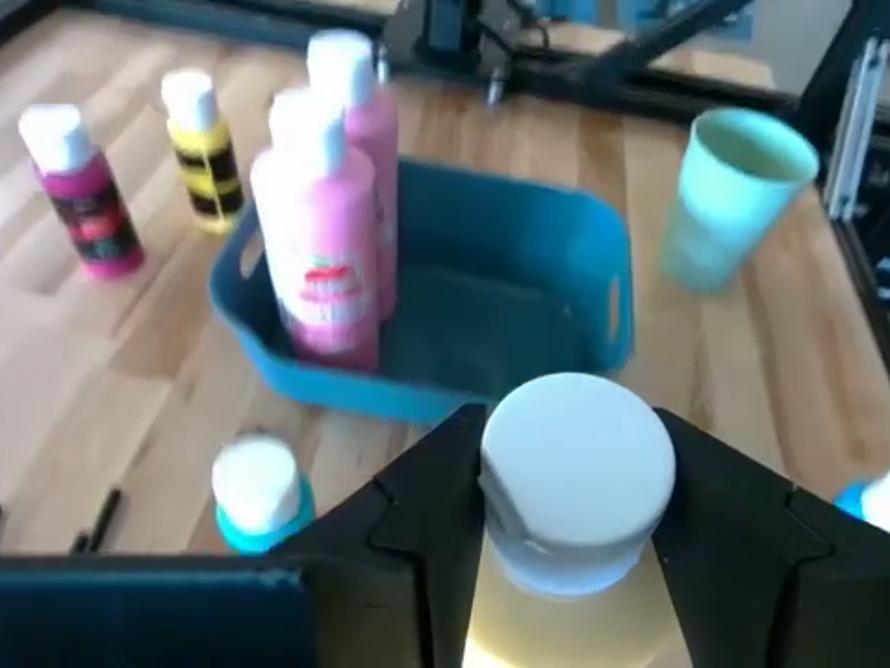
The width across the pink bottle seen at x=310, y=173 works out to 4.5 cm.
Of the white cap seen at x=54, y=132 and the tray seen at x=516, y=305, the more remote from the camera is the tray.
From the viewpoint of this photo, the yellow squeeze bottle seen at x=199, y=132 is 34.9 cm away.
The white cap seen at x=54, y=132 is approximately 2.9 cm in width.
